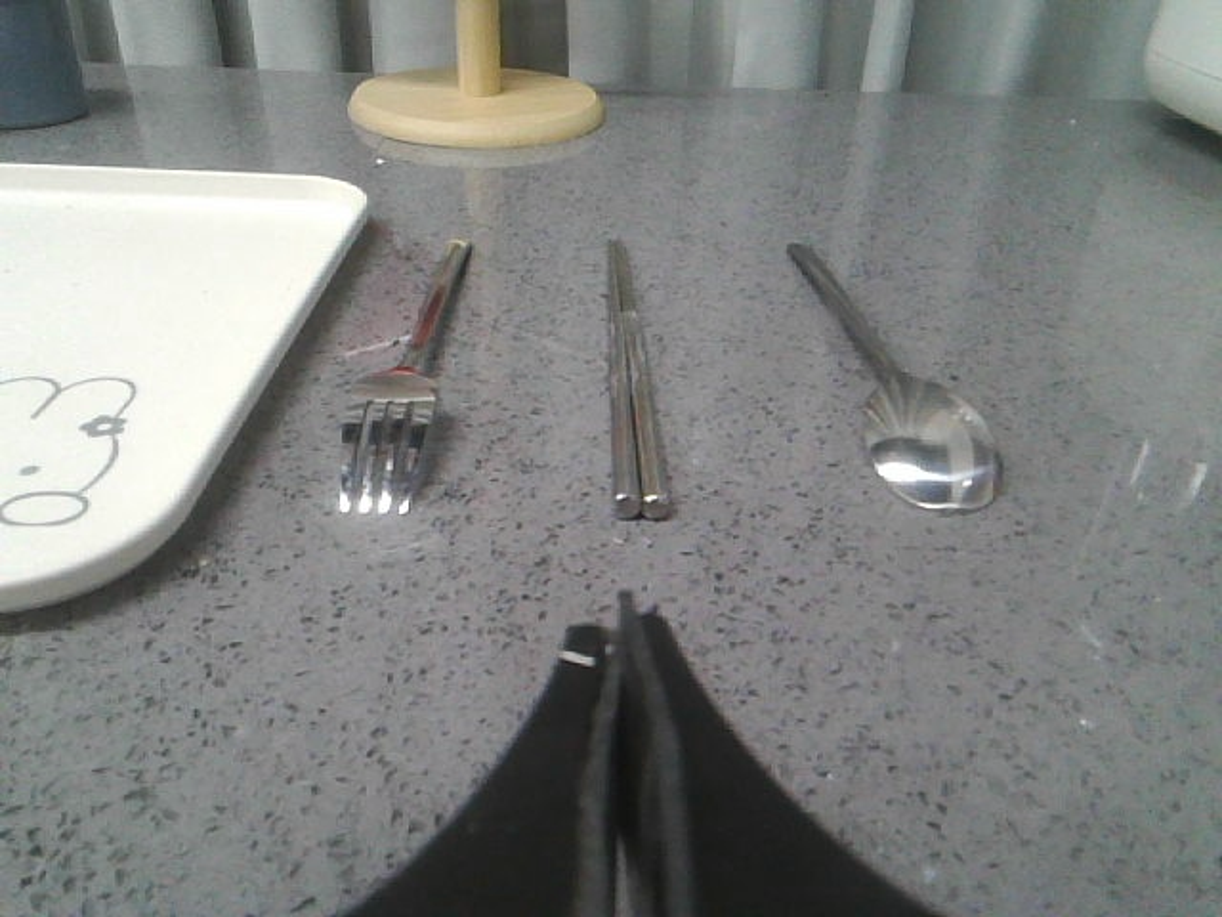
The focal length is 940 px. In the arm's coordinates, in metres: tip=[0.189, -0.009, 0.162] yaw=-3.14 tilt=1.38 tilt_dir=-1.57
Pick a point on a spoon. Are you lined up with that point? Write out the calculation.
Spoon: at (898, 392)
Where the gripper would land if lowered vertically: below the picture
Offset right in the picture ≈ 0.086 m
Offset up in the picture ≈ 0.175 m
Picture right, in the arm's axes = (cos(yaw), sin(yaw)) = (cos(-3.14), sin(-3.14)) = (-1.000, -0.002)
Picture up, in the arm's axes = (-sin(yaw), cos(yaw)) = (0.002, -1.000)
Move = offset right × picture right + offset up × picture up = 0.086 × (-1.000, -0.002) + 0.175 × (0.002, -1.000) = (-0.086, -0.175) m
New position = tip + move = (0.189, -0.009) + (-0.086, -0.175) = (0.103, -0.184) m
Length of the move = √((-0.086)² + (-0.175)²) = 0.195 m
Lined up (within 0.02 m)? 0.195 ≥ 0.02, so no
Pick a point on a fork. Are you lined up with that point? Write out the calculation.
Fork: at (398, 392)
Where the gripper would land if lowered vertically: below the picture
Offset right in the picture ≈ -0.062 m
Offset up in the picture ≈ 0.145 m
Picture right, in the arm's axes = (cos(yaw), sin(yaw)) = (cos(-3.14), sin(-3.14)) = (-1.000, -0.002)
Picture up, in the arm's axes = (-sin(yaw), cos(yaw)) = (0.002, -1.000)
Move = offset right × picture right + offset up × picture up = -0.062 × (-1.000, -0.002) + 0.145 × (0.002, -1.000) = (0.062, -0.145) m
New position = tip + move = (0.189, -0.009) + (0.062, -0.145) = (0.251, -0.154) m
Length of the move = √(0.062² + (-0.145)²) = 0.158 m
Lined up (within 0.02 m)? 0.158 ≥ 0.02, so no
